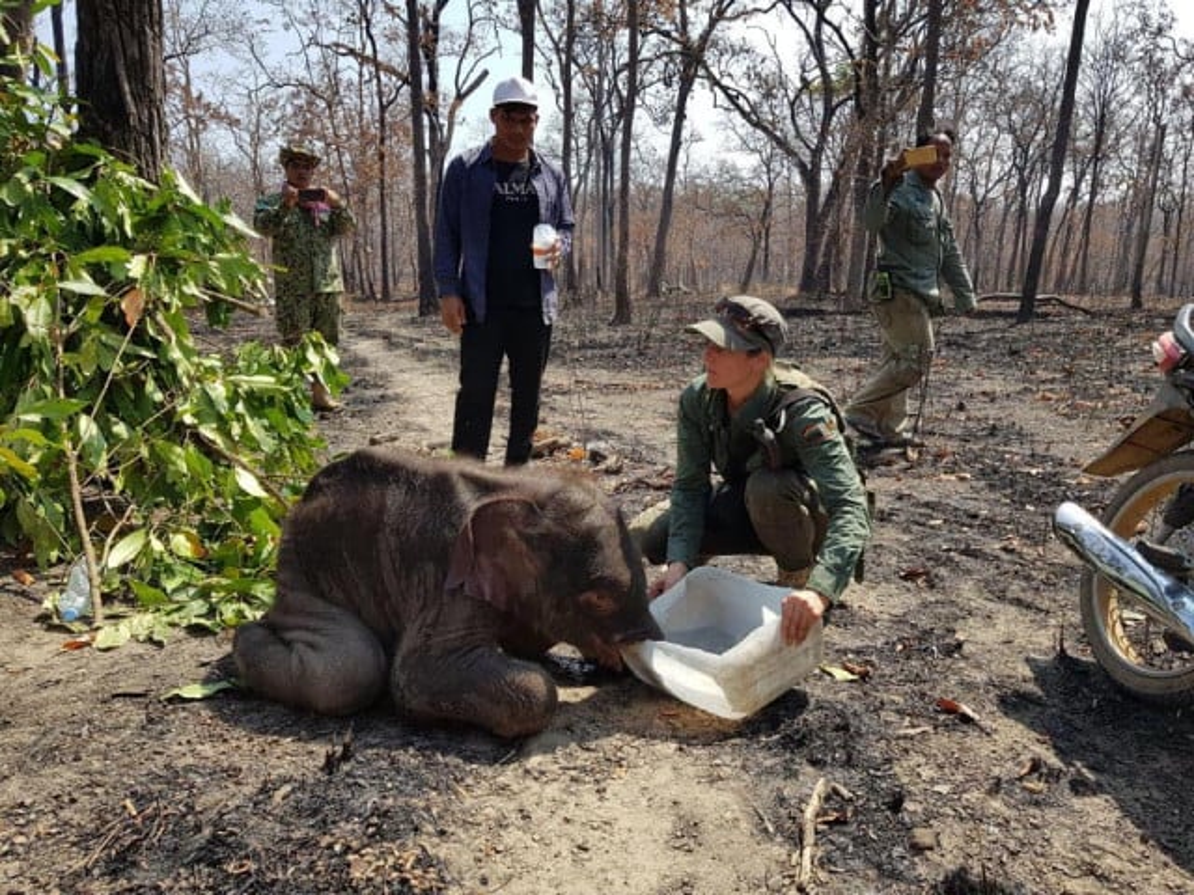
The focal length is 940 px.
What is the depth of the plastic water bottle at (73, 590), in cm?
409.0
